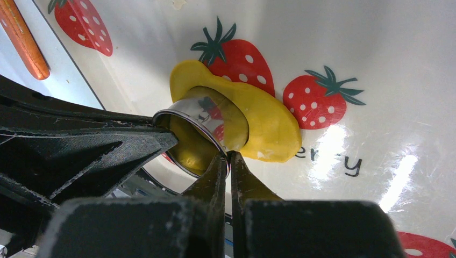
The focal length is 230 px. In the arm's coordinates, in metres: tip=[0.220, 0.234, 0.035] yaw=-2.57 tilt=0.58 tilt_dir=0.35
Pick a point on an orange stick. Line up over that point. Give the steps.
Orange stick: at (25, 40)
Going straight down, the gripper lands at: (240, 143)
Error right in the picture ≈ -0.267 m
Error up in the picture ≈ 0.014 m
Picture right, in the arm's axes = (cos(yaw), sin(yaw)) = (cos(-2.57), sin(-2.57)) = (-0.841, -0.541)
Picture up, in the arm's axes = (-sin(yaw), cos(yaw)) = (0.541, -0.841)
Move = error right · picture right + error up · picture up = -0.267 · (-0.841, -0.541) + 0.014 · (0.541, -0.841) = (0.232, 0.133) m
New position = tip + move = (0.220, 0.234) + (0.232, 0.133) = (0.452, 0.367) m
Distance to move = √(0.232² + 0.133²) = 0.267 m
Lined up before moving (within 0.02 m)? 0.267 ≥ 0.02, so no
